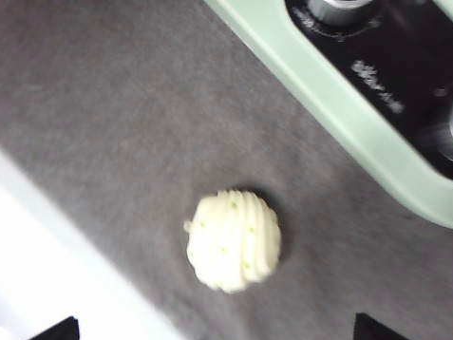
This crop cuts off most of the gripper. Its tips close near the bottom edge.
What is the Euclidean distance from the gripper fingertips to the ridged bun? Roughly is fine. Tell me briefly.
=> About 11 cm from the ridged bun.
